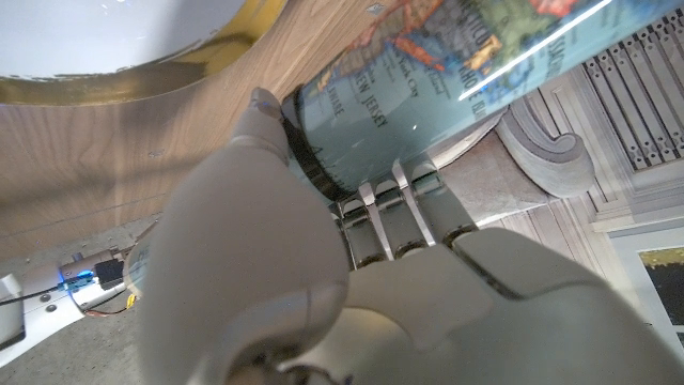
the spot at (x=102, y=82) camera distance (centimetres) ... 19
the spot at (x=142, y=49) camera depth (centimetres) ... 19
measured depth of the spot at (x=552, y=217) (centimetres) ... 45
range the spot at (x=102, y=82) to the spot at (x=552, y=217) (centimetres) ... 66
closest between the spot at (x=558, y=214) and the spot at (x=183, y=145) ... spot at (x=183, y=145)
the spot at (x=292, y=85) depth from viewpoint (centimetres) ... 34
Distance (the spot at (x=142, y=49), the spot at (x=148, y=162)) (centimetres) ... 25
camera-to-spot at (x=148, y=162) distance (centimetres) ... 38
